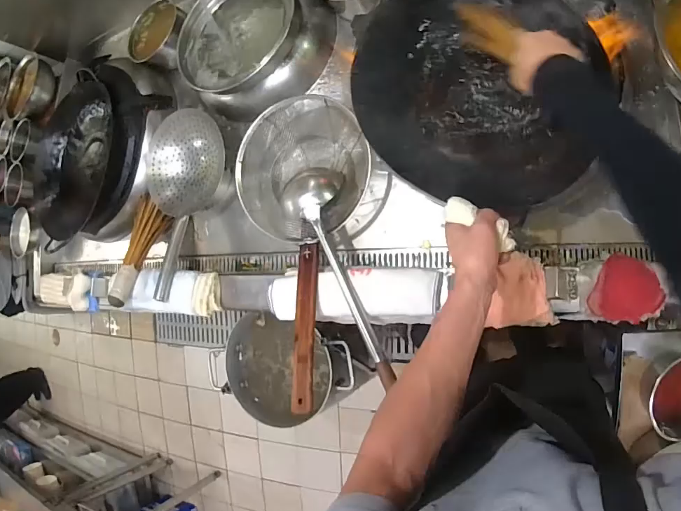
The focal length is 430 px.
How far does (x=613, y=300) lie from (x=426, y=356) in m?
0.403

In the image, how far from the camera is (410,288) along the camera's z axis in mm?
749

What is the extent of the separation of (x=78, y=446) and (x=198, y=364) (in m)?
1.033

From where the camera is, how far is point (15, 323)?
2472mm

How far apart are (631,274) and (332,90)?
0.709 meters

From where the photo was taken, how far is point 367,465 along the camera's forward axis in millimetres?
408

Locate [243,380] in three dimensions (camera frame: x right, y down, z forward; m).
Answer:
(-0.268, 0.334, 1.117)

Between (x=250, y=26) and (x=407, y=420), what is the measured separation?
84.2 centimetres

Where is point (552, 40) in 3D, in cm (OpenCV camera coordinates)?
(26.3, -27.9, 45.2)

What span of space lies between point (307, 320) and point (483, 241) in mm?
360

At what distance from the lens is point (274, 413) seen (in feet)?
3.533

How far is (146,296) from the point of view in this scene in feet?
3.114

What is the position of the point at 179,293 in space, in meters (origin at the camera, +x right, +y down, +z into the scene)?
(-0.352, 0.080, 0.896)

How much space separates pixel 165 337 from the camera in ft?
6.363

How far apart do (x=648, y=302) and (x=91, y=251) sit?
148.0 centimetres

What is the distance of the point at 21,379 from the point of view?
243.0cm

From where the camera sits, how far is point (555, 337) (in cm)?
128.3

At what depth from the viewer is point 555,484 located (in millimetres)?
254
